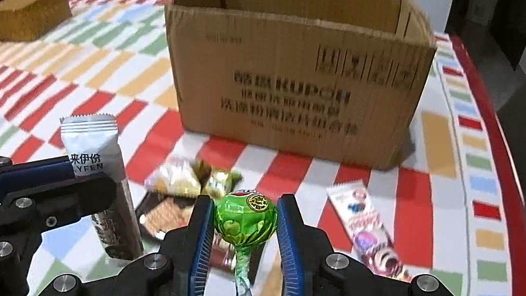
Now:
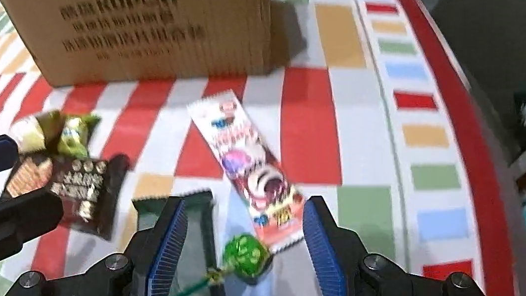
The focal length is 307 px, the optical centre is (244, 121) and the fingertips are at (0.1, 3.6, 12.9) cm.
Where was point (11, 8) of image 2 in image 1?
[177, 51]
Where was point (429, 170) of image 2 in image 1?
[489, 265]
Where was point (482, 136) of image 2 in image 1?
out of view
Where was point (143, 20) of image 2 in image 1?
[312, 107]
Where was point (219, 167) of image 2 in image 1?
[349, 242]
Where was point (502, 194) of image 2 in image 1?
out of view
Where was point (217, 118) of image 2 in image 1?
[352, 203]
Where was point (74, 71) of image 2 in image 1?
[218, 125]
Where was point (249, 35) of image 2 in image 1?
[389, 141]
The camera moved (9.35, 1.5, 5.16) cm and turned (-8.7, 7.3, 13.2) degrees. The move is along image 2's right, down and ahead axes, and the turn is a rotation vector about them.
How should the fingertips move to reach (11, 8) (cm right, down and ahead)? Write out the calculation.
In image 1: (177, 51)
Lens distortion: too large to triangulate
Depth by eye ≈ 19.8 cm
Right of the camera ≈ -20.5 cm
Down from the camera ≈ -9.9 cm
From the fingertips = (right, down, depth) − fingertips = (-20.5, -9.9, 19.8) − (0.1, 3.6, 12.9) = (-20.6, -13.5, 6.9) cm
Between the fingers? no
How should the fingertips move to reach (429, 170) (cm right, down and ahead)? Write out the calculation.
In image 1: (489, 265)
Lens distortion: too large to triangulate
Depth by eye ≈ 19.1 cm
Right of the camera ≈ 13.4 cm
Down from the camera ≈ 3.6 cm
From the fingertips = (right, down, depth) − fingertips = (13.4, 3.6, 19.1) − (0.1, 3.6, 12.9) = (13.3, 0.0, 6.2) cm
Between the fingers? no
